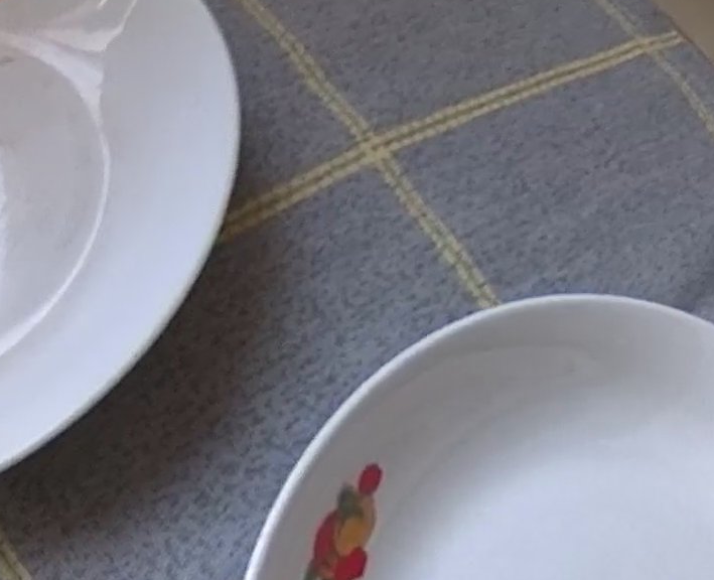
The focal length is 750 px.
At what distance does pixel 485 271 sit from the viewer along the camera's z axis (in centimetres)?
22.6

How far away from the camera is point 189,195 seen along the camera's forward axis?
0.18 metres

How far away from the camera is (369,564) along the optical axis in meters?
0.14

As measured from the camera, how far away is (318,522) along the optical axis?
0.13 m

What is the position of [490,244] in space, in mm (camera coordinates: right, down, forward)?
(41, -14, 230)

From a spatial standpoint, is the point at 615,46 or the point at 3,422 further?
the point at 615,46

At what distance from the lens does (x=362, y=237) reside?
21.9cm

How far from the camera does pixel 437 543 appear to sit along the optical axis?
154 mm

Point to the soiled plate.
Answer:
(569, 512)

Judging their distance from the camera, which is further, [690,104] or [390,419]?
[690,104]

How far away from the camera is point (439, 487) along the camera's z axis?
0.16 metres

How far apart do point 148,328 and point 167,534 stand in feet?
0.16

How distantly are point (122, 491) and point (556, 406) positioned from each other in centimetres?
10.5

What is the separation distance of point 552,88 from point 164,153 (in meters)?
0.15

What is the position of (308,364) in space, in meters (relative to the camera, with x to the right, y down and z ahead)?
(-0.013, 0.019, 0.197)

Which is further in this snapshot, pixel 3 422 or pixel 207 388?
pixel 207 388

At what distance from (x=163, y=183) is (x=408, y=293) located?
0.07 m

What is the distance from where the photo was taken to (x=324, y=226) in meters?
0.22
